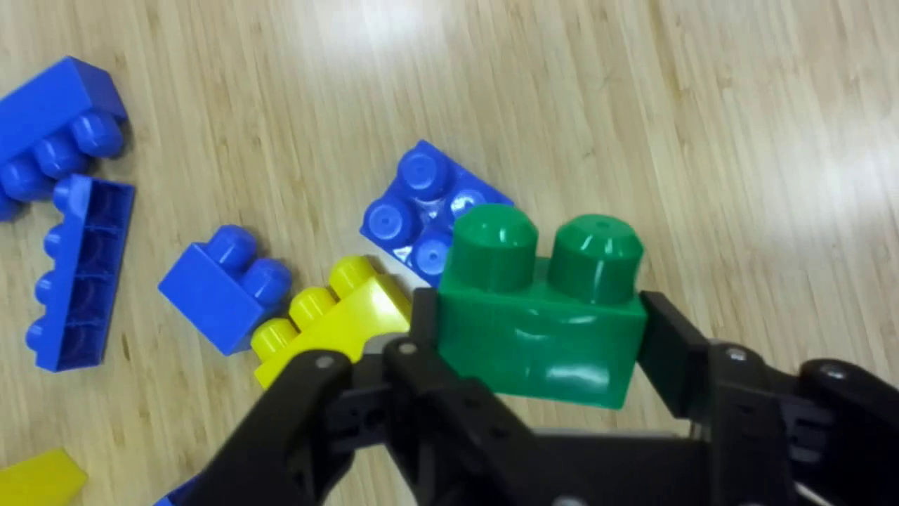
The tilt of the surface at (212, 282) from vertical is 84°.
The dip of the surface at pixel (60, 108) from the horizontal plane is 0°.
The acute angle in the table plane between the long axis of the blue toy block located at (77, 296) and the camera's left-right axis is 76°.
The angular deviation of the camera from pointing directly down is 10°.
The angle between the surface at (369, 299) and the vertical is 85°.
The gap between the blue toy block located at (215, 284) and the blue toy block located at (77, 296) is 5.3 cm.
